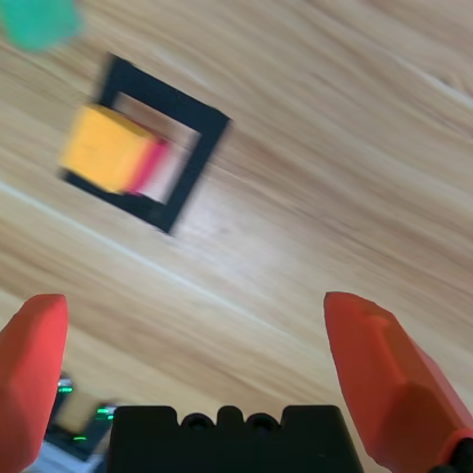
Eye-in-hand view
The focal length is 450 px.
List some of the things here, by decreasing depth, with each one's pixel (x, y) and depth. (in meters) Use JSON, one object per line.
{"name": "black square frame", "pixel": [121, 77], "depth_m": 0.328}
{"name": "yellow block", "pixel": [105, 147], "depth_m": 0.270}

